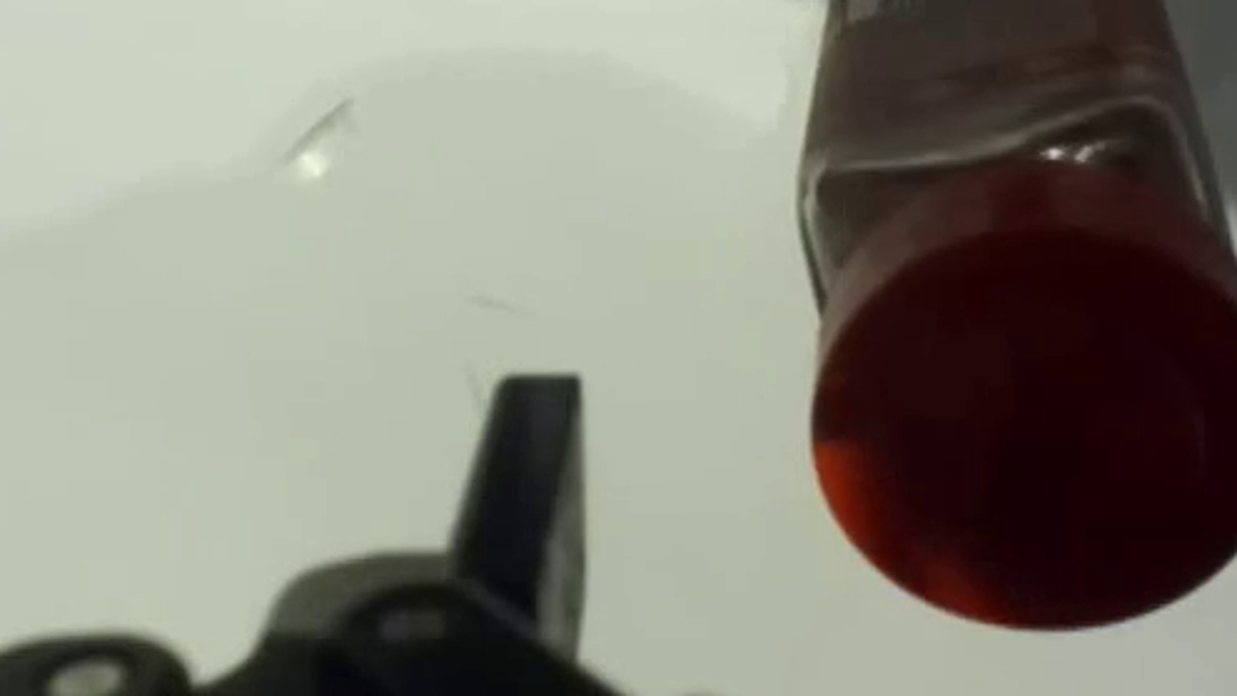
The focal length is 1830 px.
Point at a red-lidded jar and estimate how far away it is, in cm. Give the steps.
Location: (1041, 370)
Edges: (825, 319), (1222, 220)
Size in the image = sqrt((1222 - 825)^2 + (319 - 220)^2) = 409 px
Physical size: about 3.7 cm
Depth = focal length * physical size / size in the image = 1830 * 3.7 / 409 = 16.6 cm
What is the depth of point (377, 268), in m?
0.293
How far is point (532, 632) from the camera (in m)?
0.115
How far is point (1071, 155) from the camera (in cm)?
17.3
